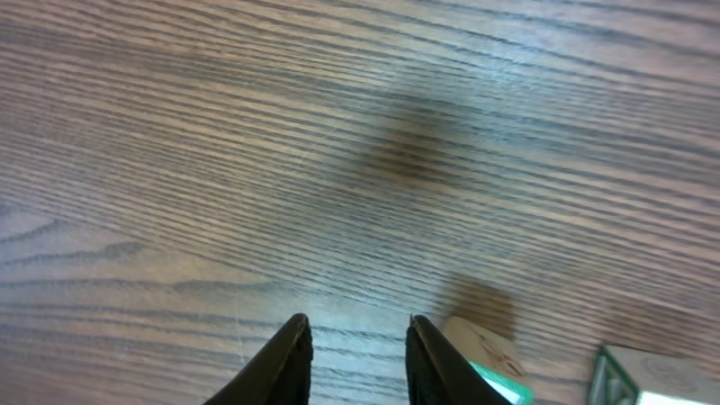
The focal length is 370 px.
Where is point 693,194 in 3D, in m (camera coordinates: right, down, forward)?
(0.122, -0.003, 0.131)

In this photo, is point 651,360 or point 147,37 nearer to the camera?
point 651,360

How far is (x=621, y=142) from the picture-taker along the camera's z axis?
0.132m

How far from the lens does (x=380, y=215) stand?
15.4 cm

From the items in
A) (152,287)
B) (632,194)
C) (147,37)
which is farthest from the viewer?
(152,287)

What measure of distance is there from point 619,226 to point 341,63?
0.125 m

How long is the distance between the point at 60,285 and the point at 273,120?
0.496 feet

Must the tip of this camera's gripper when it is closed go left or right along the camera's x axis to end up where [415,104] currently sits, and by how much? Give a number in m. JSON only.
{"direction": "right", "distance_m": 0.023}

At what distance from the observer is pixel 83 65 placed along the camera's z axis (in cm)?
16.8

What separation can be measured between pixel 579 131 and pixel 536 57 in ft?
0.104

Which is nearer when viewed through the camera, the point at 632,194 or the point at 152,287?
the point at 632,194

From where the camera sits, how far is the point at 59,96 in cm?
17.3

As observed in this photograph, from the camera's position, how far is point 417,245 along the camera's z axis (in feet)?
0.503

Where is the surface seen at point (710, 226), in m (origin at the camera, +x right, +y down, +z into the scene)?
(0.129, 0.009, 0.132)

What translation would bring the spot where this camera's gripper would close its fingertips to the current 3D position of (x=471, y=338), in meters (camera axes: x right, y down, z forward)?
(0.046, 0.019, 0.048)

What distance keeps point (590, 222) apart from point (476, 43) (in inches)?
3.18

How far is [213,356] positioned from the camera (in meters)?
0.182

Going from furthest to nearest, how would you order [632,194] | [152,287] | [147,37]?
[152,287]
[147,37]
[632,194]

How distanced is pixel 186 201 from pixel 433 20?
13.3 centimetres

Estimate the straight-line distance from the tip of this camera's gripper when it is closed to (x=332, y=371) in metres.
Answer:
0.090

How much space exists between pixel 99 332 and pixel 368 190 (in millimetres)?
166

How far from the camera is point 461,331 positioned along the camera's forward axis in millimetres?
147

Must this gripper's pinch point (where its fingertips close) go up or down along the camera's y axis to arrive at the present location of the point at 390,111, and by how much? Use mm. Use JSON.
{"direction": "up", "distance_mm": 71}

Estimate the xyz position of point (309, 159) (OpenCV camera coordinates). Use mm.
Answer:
(-20, -18, 155)

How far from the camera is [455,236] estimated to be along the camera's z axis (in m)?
0.150

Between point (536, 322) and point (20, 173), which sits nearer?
point (536, 322)

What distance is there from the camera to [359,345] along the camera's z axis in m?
0.166
